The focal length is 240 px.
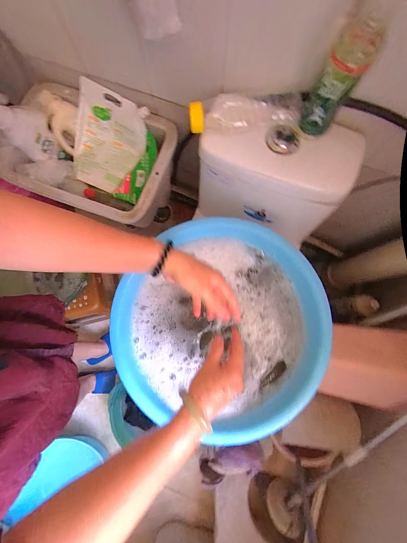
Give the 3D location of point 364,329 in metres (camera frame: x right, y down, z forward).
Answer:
(0.450, 0.161, 0.660)

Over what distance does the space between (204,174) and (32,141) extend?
1.737ft

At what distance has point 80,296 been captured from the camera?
2.851 feet

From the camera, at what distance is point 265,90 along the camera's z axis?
673 mm

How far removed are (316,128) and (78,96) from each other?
687mm

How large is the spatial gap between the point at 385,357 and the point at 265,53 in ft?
2.613

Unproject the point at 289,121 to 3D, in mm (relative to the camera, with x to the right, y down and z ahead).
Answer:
(179, -312, 493)

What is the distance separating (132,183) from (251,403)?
0.713 metres

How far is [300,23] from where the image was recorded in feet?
1.607

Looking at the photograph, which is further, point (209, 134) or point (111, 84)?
point (111, 84)

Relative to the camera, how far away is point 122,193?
0.775m

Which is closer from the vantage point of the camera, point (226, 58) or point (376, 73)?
point (376, 73)

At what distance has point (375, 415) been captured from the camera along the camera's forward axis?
68.1 centimetres

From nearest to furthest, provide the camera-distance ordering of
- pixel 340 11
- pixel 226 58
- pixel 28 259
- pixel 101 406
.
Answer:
pixel 28 259 < pixel 340 11 < pixel 226 58 < pixel 101 406

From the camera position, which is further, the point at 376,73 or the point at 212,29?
the point at 212,29

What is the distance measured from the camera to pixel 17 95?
793 millimetres

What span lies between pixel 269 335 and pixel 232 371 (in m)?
0.230

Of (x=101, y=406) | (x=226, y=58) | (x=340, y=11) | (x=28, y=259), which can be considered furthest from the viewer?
(x=101, y=406)

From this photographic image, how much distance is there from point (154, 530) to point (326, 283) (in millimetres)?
1196

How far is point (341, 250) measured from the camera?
0.998 meters

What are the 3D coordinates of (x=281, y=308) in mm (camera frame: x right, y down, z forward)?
(179, 86, 546)

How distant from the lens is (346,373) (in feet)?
2.070

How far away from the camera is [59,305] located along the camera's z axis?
73.1cm
